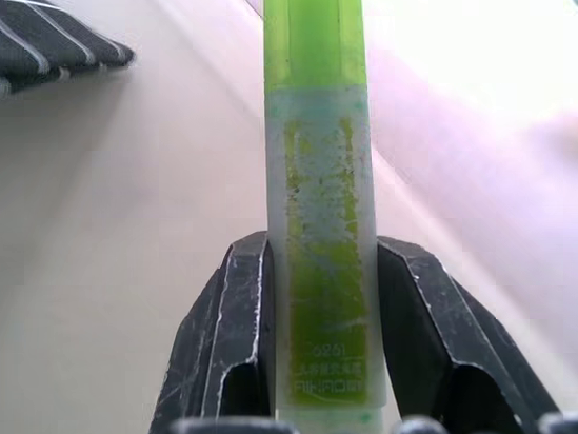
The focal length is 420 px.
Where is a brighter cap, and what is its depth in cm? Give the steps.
Position in the image: (313, 21)
Opposite edges: (264, 27), (361, 22)
Apparent size = sqrt((361 - 264)**2 + (27 - 22)**2) = 97 px
True size ~ 2.2 cm
Depth = focal length * true size / apparent size = 420 * 2.2 / 97 = 9.5 cm
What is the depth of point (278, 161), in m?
0.09
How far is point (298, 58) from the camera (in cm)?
9.1
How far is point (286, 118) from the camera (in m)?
0.09
